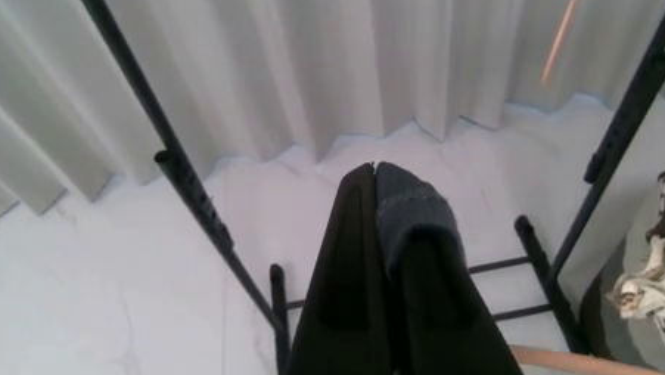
<question>Of the two, the spot at pixel [459, 99] and the spot at pixel [572, 241], which is closest to the camera?</question>
<answer>the spot at pixel [572, 241]</answer>
<question>Of the two, the spot at pixel [213, 177] and the spot at pixel [544, 42], which is closest to the camera?</question>
<answer>the spot at pixel [544, 42]</answer>
<question>Where along the depth axis is the spot at pixel [664, 140], counting from the camera? Roughly is fine.</question>
<answer>1.5 metres</answer>
